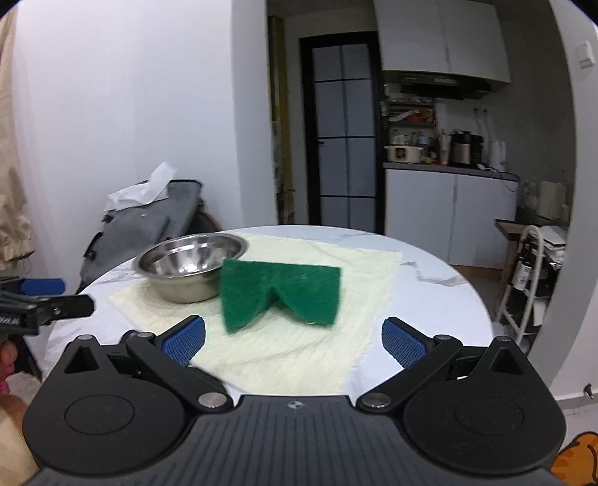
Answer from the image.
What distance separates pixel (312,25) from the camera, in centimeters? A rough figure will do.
183 cm

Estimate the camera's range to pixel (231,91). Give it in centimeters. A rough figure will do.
66 cm

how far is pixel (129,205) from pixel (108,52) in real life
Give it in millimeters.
585 mm

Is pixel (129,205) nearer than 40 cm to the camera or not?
no

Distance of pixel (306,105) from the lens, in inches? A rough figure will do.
84 in

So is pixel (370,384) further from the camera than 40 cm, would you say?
no

